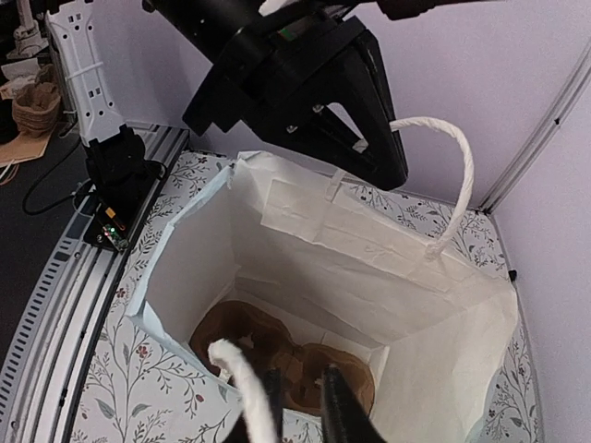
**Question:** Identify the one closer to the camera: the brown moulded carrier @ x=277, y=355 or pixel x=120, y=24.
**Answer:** The brown moulded carrier @ x=277, y=355.

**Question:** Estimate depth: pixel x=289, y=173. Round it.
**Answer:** 8 in.

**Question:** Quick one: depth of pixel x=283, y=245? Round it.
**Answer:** 10 in.

